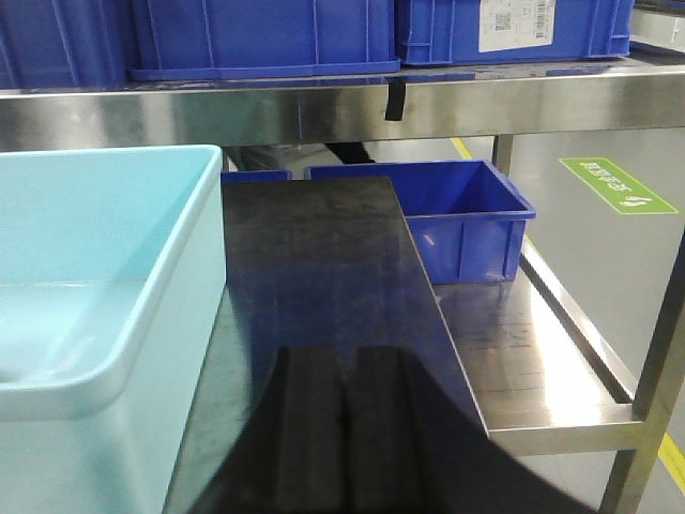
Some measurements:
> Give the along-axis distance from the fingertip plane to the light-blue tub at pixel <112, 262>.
Estimated 0.263 meters.
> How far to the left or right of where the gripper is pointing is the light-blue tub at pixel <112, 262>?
Around 0.167 meters to the left.
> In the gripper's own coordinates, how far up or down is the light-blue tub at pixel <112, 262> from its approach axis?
Go 0.087 meters down.
